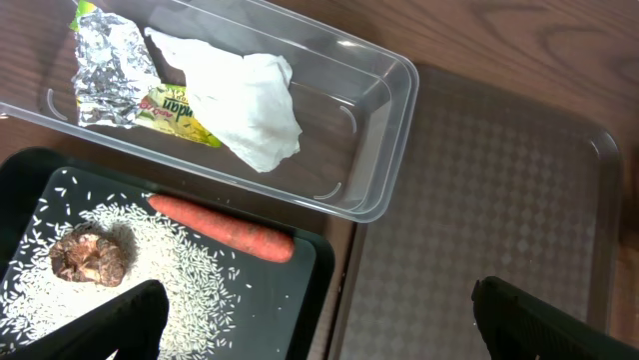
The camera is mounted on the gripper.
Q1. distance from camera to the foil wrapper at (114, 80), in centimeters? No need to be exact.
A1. 28 centimeters

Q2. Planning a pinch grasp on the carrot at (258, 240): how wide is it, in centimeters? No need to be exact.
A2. 2 centimeters

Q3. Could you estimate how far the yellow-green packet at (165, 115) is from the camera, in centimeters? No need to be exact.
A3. 29 centimeters

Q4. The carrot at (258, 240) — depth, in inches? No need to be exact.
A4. 11 inches

